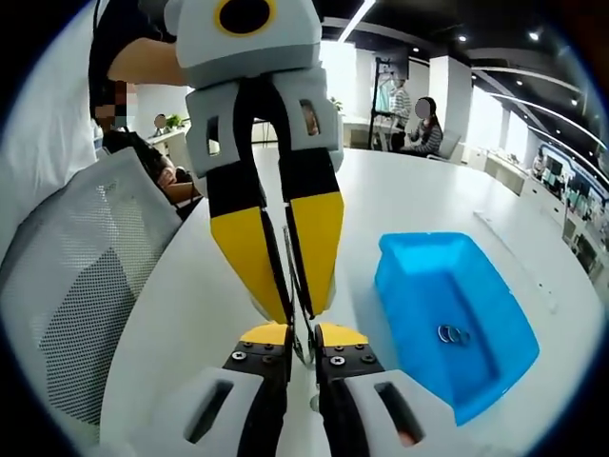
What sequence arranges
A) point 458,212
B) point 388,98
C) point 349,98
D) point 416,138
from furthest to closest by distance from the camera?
point 349,98 > point 416,138 > point 388,98 > point 458,212

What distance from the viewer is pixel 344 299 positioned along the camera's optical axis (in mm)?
178

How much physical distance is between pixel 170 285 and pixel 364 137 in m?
2.823

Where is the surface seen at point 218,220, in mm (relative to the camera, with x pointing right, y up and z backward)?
(-33, 5, -71)

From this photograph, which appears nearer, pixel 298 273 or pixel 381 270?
pixel 298 273

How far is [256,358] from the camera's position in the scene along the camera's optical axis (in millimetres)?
68

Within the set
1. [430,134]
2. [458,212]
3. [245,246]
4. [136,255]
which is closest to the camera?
[245,246]

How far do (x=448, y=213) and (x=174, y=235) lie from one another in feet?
1.589

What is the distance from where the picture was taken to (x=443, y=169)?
22.98 inches

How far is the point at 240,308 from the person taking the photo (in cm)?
16.6

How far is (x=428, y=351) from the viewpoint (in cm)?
8.9

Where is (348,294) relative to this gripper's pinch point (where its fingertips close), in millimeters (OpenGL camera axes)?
(37, 3, -57)

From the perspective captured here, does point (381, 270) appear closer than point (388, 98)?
Yes

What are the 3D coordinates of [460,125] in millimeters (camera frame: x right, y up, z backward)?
(3111, 2169, -2716)

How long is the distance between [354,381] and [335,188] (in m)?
0.071

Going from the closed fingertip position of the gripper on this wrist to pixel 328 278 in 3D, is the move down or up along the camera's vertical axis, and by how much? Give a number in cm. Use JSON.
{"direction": "up", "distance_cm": 4.5}

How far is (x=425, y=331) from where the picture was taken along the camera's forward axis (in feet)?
0.320

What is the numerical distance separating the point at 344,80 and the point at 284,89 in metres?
4.267

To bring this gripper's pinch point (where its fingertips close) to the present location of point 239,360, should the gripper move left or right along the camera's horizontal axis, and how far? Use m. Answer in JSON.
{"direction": "left", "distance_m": 0.030}

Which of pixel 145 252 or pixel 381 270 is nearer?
pixel 381 270

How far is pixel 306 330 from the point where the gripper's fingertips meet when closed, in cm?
3.3

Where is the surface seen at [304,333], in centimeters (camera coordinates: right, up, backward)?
(-0.1, -8.2, -15.0)

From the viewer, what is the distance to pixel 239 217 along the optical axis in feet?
0.235

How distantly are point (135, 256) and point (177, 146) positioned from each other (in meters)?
3.312

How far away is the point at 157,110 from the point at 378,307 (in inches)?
179.32

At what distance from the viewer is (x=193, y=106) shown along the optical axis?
0.081m

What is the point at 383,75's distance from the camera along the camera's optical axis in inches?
52.77
